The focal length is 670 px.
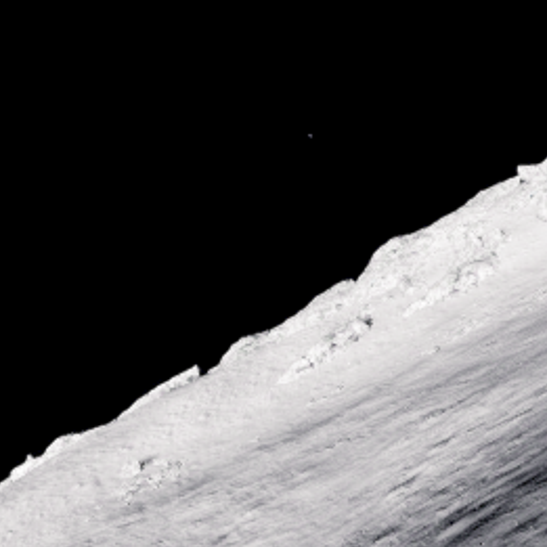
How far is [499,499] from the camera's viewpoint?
546 inches

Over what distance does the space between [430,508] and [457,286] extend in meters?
54.5

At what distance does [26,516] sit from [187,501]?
25.6 metres

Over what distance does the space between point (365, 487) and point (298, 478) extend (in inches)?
425

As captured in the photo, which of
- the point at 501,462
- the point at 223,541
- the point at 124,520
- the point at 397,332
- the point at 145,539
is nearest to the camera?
the point at 501,462

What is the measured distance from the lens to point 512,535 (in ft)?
34.5

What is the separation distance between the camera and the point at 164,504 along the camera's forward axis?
54920 mm

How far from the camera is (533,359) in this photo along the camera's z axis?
32843 millimetres

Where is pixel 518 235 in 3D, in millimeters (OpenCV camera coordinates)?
(27654, -3981, 73671)

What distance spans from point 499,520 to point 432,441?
1821cm

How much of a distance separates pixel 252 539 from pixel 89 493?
123 ft

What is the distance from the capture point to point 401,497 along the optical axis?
24.3 metres

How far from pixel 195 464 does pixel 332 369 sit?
688 inches

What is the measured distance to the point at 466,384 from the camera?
38301 mm

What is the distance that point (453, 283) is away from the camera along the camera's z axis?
71491 mm

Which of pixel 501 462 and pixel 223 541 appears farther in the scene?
pixel 223 541

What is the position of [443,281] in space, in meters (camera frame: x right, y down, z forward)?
(18.91, 1.18, 72.87)

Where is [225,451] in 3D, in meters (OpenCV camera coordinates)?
(-4.43, 17.27, 63.91)

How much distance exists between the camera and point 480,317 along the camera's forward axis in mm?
61527

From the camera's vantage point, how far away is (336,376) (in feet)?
228

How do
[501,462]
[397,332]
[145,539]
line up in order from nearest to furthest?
[501,462]
[145,539]
[397,332]

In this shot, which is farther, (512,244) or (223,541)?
(512,244)
